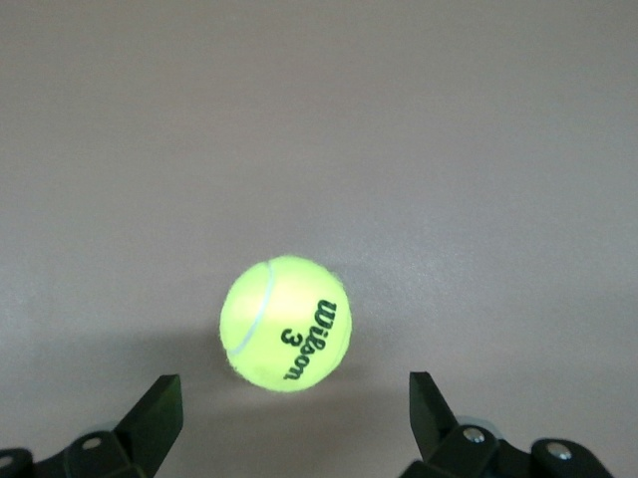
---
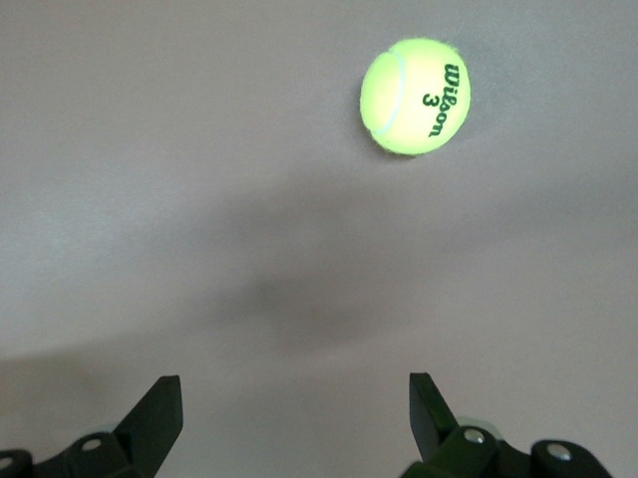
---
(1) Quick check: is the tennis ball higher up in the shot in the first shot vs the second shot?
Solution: No
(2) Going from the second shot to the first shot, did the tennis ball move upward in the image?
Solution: No
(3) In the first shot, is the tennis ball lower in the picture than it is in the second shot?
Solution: Yes
